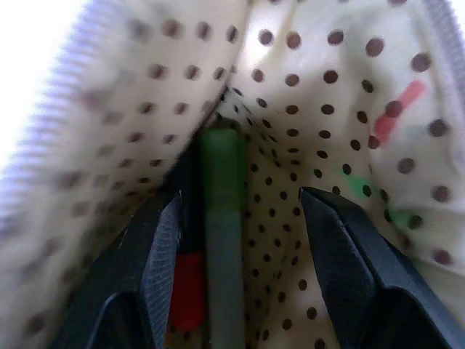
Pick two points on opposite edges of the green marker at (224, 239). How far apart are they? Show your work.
True size ≈ 1.5 cm
Edge pixels: (206, 239), (241, 239)
Apparent size = 241 - 206 = 35 px
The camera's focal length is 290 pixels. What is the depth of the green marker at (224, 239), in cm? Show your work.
Depth = focal length · true size / apparent size = 290 · 1.5 / 35 = 12.4 cm
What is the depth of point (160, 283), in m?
0.07
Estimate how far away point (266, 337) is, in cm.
11.4
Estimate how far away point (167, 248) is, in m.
0.08
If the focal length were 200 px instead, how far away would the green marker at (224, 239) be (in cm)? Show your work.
Depth = focal length · true size / apparent size = 200 · 1.5 / 35 = 8.6 cm
